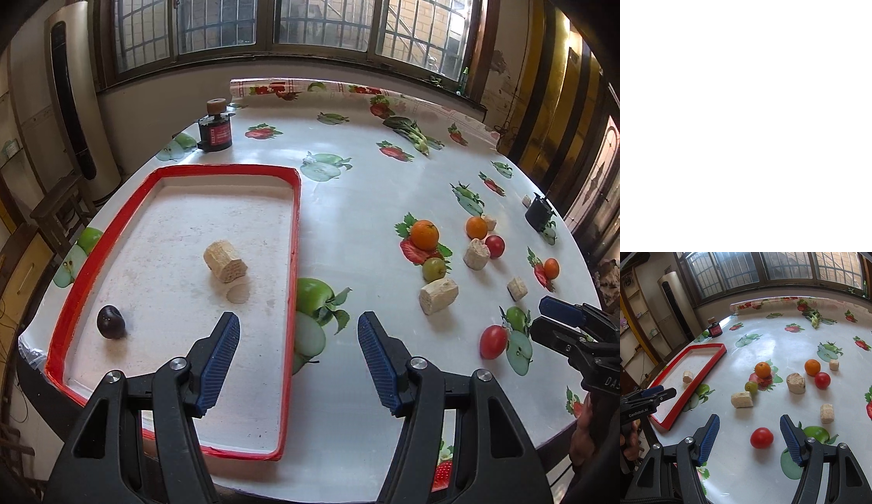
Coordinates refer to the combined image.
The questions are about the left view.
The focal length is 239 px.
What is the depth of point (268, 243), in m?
0.243
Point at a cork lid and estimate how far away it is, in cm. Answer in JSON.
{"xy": [217, 106], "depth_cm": 32.6}
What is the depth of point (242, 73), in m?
1.093
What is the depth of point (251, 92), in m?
0.491
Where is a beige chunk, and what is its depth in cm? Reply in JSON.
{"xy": [226, 262], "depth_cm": 19.2}
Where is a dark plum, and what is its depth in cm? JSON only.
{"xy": [110, 327], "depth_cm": 14.3}
